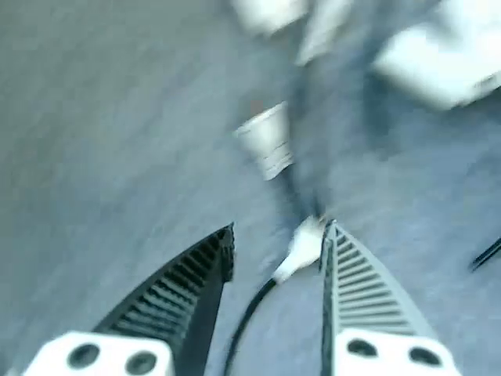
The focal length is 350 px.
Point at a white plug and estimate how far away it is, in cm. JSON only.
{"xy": [301, 249], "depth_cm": 25.4}
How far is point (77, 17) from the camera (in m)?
0.278
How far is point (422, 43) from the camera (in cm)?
22.7
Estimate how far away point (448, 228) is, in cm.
23.3
